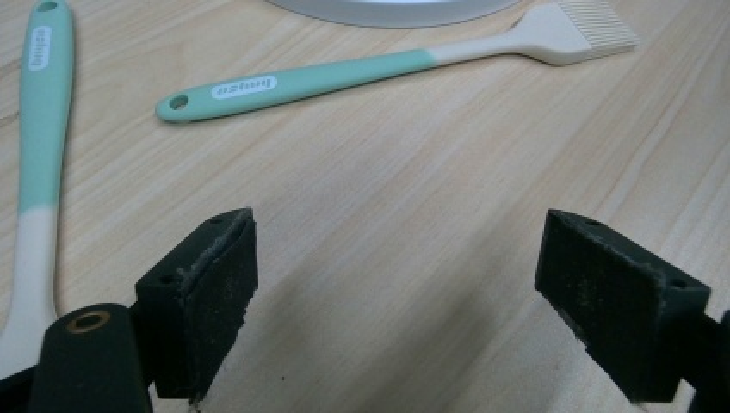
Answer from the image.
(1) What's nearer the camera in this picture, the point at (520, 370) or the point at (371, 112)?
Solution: The point at (520, 370), it seems.
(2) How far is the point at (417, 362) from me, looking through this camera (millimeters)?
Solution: Depth: 109 millimetres.
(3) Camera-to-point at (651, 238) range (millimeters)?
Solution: Maybe 128 millimetres.
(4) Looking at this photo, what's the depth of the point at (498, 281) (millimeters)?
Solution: It's 120 millimetres away.
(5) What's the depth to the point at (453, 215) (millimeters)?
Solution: The camera is 129 millimetres from the point at (453, 215).
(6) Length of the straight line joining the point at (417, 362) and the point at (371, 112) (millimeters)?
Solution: That's roughly 91 millimetres.
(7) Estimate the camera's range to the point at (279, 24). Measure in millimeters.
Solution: About 165 millimetres.
